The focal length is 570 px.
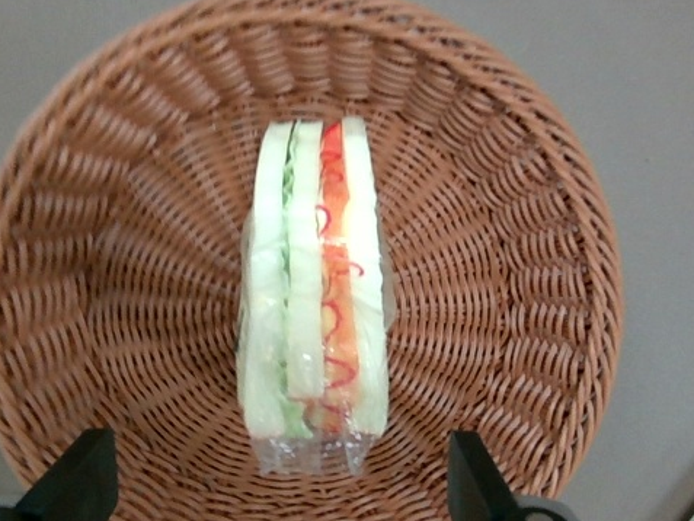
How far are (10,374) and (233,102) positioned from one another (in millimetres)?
164

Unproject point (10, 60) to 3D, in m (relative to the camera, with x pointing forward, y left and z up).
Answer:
(0.277, 0.170, 0.101)

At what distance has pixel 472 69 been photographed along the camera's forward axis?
9.44 inches

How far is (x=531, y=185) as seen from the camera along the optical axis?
0.268 m

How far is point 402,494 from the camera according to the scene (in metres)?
0.305

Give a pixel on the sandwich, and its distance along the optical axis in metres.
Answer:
(313,287), 0.203 metres

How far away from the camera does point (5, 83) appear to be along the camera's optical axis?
0.278 metres

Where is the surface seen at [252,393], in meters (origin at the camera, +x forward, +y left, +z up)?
(0.181, 0.031, -0.043)

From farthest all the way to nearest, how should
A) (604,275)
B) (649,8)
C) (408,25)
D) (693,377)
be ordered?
(693,377)
(649,8)
(604,275)
(408,25)

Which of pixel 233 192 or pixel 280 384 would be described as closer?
pixel 280 384

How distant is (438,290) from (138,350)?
6.20 inches

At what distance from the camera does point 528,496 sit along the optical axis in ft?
0.808

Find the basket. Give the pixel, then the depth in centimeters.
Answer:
(77, 268), 27.6 centimeters

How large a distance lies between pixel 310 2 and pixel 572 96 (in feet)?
0.511

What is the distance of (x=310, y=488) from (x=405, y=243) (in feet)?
0.467

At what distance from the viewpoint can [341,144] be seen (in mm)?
249

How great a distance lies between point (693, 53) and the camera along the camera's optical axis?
311mm

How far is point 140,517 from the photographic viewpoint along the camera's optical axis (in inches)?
10.73

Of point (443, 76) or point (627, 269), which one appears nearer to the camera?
point (443, 76)
